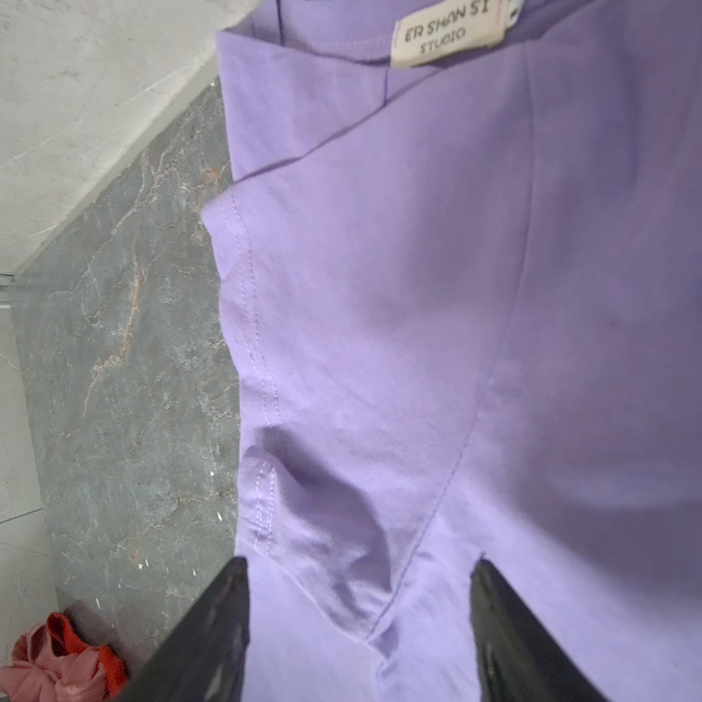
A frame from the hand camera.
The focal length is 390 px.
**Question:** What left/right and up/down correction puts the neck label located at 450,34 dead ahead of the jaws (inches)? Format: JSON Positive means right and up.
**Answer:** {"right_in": 1.1, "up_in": 4.5}

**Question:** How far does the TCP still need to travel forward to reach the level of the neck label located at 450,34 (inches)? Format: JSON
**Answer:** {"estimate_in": 3.3}

